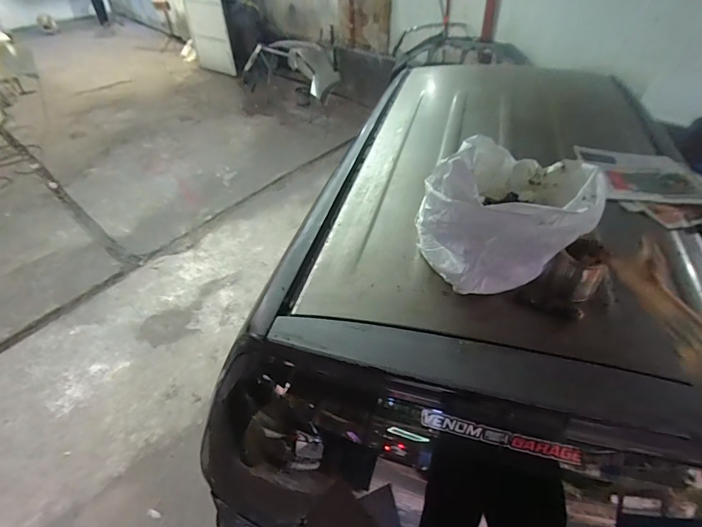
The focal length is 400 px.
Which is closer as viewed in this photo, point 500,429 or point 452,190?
point 500,429

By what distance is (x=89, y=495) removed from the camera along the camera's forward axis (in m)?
2.232

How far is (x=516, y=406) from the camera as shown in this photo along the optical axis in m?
0.723

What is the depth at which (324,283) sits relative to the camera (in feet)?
3.286

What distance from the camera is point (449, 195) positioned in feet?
2.723

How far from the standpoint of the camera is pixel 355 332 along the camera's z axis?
854 mm

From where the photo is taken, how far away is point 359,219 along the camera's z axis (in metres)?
1.175

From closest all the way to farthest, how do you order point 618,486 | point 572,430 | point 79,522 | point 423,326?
point 572,430 < point 423,326 < point 618,486 < point 79,522

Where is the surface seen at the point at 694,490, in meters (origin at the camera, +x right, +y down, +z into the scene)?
(0.968, 0.640, 1.116)

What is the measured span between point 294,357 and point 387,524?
1.535 feet

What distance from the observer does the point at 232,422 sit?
1.523 metres

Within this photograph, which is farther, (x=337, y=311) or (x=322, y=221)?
(x=322, y=221)

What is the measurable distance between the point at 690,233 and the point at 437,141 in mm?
926

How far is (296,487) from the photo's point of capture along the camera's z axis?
53.22 inches

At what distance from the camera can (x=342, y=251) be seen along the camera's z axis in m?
1.061

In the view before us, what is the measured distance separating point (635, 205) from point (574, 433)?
77.0 centimetres

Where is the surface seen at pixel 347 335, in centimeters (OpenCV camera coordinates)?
(-0.7, 15.4, 84.2)

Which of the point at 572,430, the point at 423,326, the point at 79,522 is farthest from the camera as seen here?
the point at 79,522

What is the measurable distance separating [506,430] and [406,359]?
0.225m

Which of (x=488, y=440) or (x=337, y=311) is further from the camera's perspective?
(x=337, y=311)

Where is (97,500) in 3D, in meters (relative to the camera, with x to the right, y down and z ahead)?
(-1.419, 1.323, 2.212)

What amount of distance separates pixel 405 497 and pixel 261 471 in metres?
0.490

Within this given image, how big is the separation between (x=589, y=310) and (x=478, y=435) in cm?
37.3
